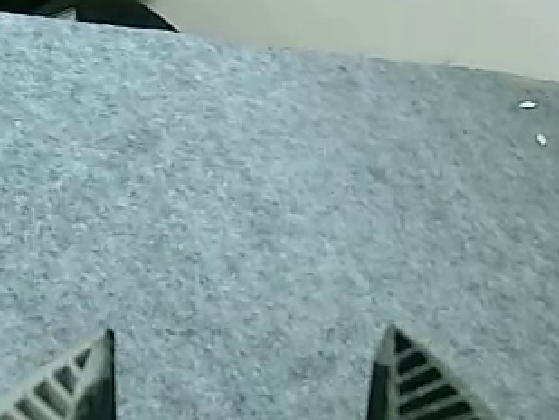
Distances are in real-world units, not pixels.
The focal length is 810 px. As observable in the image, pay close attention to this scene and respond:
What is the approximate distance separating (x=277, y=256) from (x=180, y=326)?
5.4 centimetres

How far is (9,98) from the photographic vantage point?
0.985ft

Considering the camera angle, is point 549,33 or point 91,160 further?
point 549,33

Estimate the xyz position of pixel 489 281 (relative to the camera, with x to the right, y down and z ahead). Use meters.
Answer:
(0.081, 0.028, 0.326)

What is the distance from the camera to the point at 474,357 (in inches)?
11.53

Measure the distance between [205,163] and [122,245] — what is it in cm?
6.0

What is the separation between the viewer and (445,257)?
32.7 cm

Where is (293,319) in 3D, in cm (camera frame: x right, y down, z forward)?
(0.5, 3.7, 27.4)

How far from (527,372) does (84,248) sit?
162 millimetres

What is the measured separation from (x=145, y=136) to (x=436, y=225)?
0.124 metres

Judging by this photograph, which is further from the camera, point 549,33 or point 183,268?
point 549,33

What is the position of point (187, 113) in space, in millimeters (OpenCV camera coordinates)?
(-38, -40, 334)

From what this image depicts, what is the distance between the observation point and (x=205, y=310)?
262mm

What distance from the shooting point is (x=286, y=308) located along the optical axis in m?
0.276

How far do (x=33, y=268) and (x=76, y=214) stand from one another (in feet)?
0.098

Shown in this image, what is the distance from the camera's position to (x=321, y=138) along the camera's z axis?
1.166ft

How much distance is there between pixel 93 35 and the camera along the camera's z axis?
350mm

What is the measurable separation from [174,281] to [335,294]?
59 millimetres

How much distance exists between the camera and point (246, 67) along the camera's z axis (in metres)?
0.375

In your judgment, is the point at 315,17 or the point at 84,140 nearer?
the point at 84,140

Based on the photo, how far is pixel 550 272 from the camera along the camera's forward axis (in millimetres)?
345
